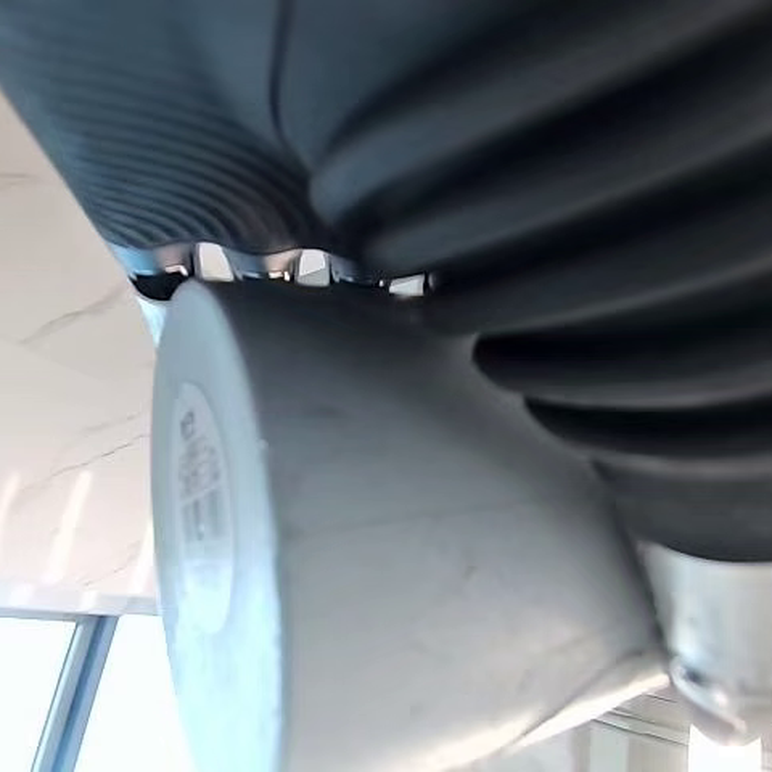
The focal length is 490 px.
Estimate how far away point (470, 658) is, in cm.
6.2
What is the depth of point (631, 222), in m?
0.051
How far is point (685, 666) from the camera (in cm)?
7.5
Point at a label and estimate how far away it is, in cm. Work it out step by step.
Location: (203, 502)
Edges: (194, 384), (211, 633)
Size in pixels = sqrt((211 - 194)^2 + (633 - 384)^2) = 250 px
True size ≈ 4.0 cm
Depth = focal length * true size / size in pixels = 490 * 4.0 / 250 = 7.8 cm
